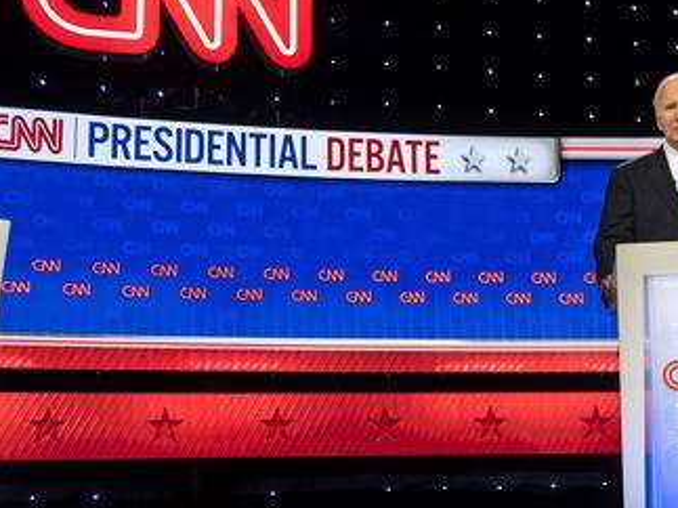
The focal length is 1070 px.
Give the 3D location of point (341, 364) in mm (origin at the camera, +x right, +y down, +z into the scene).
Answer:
(9, 554, 5402)

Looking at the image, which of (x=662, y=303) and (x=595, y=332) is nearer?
(x=662, y=303)

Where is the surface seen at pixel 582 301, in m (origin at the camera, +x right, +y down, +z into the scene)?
(1.26, 0.25, 5.73)

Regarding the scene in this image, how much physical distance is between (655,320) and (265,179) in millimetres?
3101

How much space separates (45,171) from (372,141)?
168 centimetres

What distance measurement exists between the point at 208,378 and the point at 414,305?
44.5 inches

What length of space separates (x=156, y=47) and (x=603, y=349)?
9.10 ft

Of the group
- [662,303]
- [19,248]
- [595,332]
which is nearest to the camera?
[662,303]

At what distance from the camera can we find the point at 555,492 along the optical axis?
5.65 metres

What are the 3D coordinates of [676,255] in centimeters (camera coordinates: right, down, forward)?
(78, 0, 256)

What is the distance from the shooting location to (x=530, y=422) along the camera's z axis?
5.58 metres

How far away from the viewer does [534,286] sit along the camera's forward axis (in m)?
5.72

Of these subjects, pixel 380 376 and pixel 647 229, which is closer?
pixel 647 229

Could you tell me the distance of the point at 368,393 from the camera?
542cm

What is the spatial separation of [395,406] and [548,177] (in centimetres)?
149

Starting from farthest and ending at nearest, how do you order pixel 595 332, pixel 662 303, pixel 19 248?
1. pixel 595 332
2. pixel 19 248
3. pixel 662 303

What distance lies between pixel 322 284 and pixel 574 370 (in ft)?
4.59

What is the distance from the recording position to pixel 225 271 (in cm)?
530

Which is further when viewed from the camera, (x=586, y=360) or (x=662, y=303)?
(x=586, y=360)

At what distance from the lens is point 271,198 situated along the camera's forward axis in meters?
5.43

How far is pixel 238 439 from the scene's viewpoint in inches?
204

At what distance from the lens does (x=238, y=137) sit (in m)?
5.40

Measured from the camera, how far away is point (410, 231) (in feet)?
18.4
